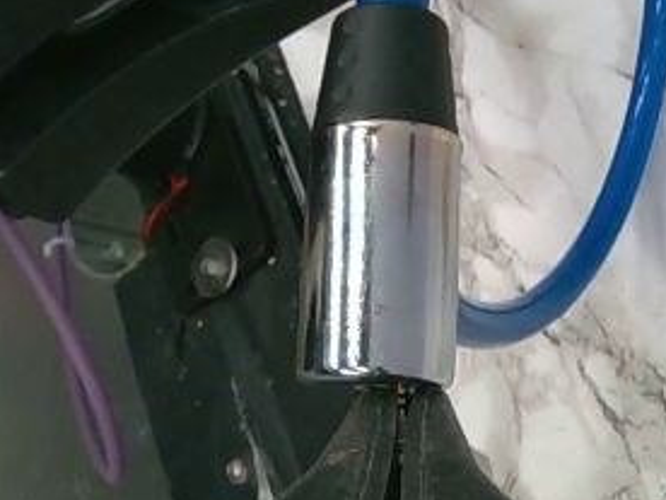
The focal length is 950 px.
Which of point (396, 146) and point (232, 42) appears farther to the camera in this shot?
point (232, 42)

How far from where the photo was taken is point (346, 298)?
0.139m

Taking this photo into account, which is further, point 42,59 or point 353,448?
point 42,59

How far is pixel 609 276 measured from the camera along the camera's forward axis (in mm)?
353

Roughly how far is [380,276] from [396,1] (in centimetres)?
4.5

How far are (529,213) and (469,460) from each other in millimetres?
282

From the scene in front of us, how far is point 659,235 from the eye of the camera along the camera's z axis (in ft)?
1.122

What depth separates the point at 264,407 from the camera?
454mm

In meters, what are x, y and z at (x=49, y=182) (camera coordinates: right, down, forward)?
(-0.052, -0.012, 0.183)

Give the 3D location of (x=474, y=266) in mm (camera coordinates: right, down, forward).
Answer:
(59, 7, 393)

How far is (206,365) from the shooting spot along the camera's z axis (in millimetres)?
482

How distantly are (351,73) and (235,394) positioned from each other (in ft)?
1.095

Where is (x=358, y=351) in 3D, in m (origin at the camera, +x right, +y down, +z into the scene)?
(0.004, 0.015, 0.137)

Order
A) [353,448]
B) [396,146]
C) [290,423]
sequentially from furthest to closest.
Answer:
1. [290,423]
2. [396,146]
3. [353,448]

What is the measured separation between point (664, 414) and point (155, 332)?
280mm

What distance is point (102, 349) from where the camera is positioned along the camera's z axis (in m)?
0.539

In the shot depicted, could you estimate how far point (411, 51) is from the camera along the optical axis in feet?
0.489

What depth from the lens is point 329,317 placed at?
140 mm

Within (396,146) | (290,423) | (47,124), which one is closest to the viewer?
(396,146)

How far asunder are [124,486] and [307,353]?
39.7 centimetres

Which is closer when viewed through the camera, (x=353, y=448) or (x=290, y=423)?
(x=353, y=448)

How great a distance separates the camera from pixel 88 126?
180mm

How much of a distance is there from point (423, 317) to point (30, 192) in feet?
0.270
